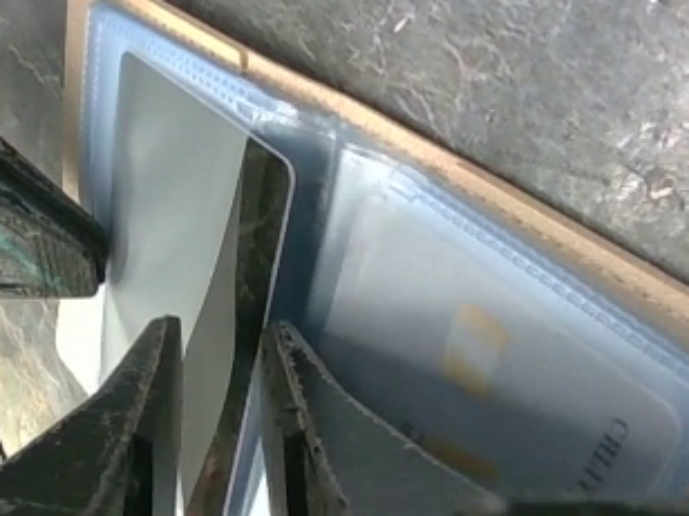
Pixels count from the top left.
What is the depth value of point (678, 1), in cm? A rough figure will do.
That's 10 centimetres.
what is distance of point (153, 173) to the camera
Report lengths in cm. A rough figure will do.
I'd say 17 centimetres.
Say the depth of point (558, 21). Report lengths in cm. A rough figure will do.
11 centimetres from the camera.
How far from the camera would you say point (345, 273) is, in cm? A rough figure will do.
The camera is 14 centimetres from point (345, 273).
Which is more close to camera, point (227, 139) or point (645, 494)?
point (645, 494)
